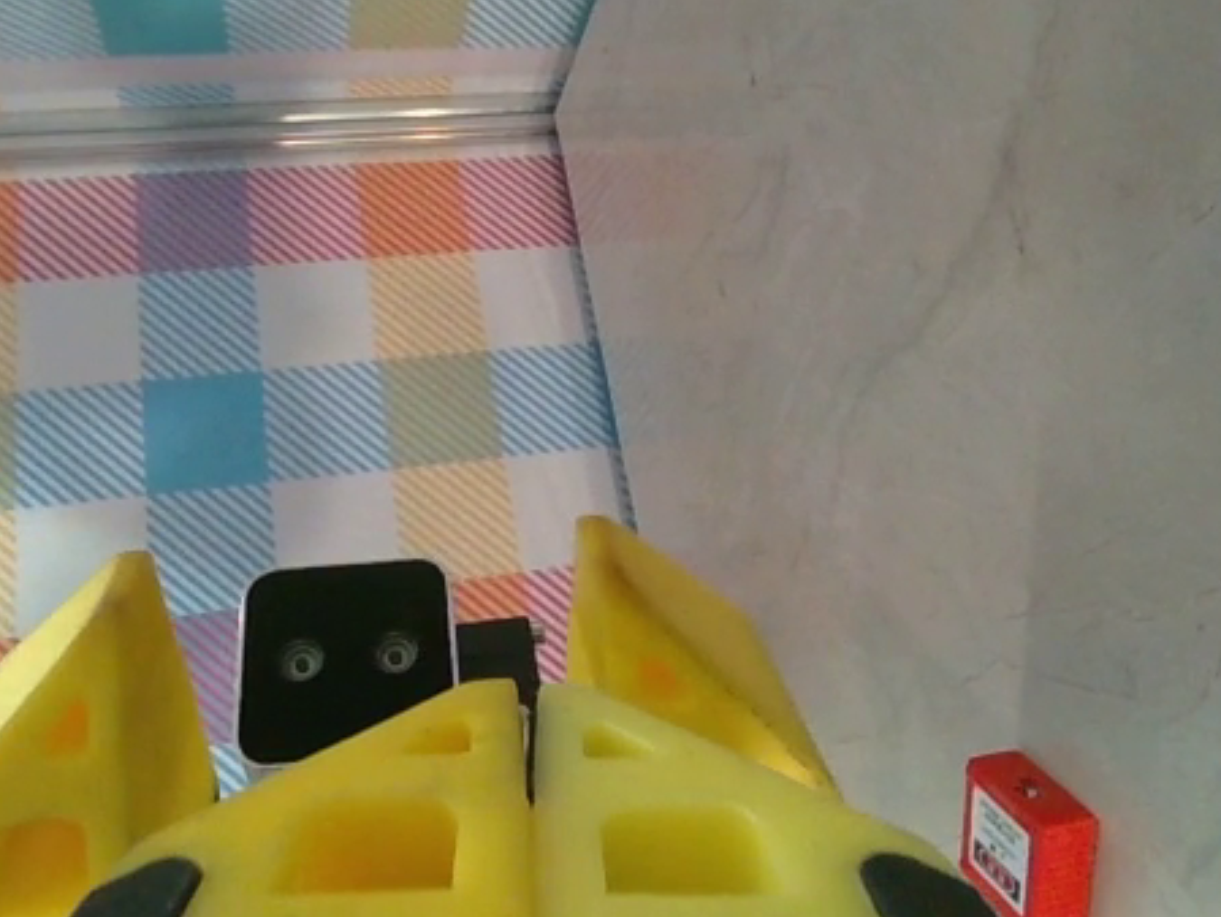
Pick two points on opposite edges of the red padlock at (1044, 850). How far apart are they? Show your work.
Real span ≈ 4.1 cm
Edges: (965, 846), (1095, 854)
Span in pixels = √((1095 − 965)² + (854 − 846)²) = 130 px
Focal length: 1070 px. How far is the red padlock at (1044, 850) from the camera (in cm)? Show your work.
Depth = focal length × real span / span in pixels = 1070 × 4.1 / 130 = 33.7 cm
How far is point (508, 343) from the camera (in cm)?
84.9
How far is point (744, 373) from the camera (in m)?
0.551
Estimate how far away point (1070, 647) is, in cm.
33.2
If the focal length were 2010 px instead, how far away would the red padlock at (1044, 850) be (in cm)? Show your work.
Depth = focal length × real span / span in pixels = 2010 × 4.1 / 130 = 63.4 cm
